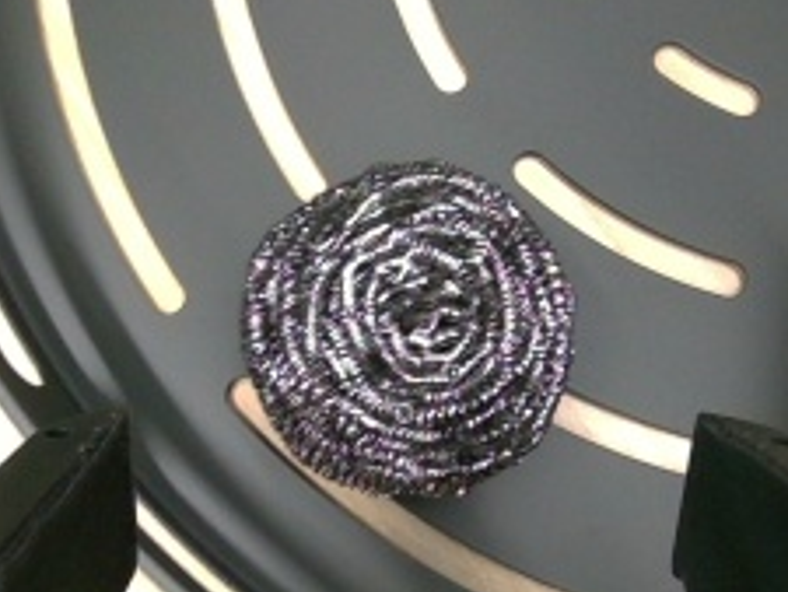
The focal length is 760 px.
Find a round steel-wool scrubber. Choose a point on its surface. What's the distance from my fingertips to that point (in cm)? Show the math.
Where the fingertips would meet: pixel (391, 439), depth ≈ 11.2 cm
Round steel-wool scrubber: pixel (408, 327), depth ≈ 13.1 cm
Forward = object depth - fingertip depth = 13.1 - 11.2 = 1.9 cm
Right of the fingertips ≈ 0.4 cm
Down from the fingertips ≈ -1.8 cm
Total distance = sqrt(forward^2 + right^2 + down^2) = sqrt(1.9^2 + 0.4^2 + (-1.8)^2) = 2.6 cm
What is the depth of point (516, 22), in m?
0.17
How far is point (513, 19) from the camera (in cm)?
17.4
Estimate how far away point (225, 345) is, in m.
0.17
